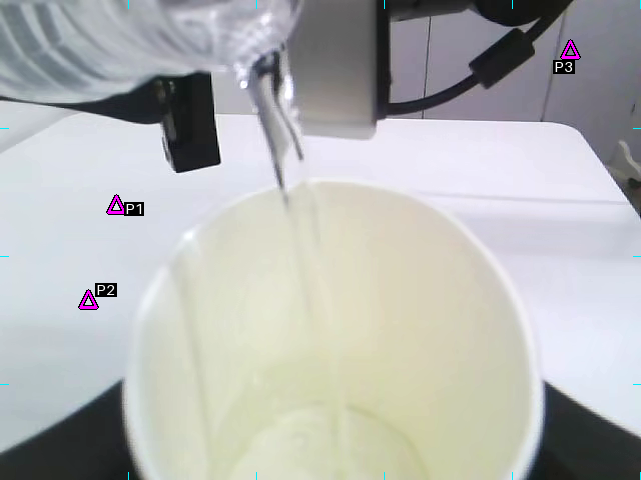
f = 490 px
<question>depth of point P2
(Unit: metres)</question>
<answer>It's about 0.291m away.</answer>
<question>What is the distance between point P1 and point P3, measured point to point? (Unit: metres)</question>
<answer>Looks like 1.213m.</answer>
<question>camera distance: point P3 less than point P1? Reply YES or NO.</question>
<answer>NO</answer>
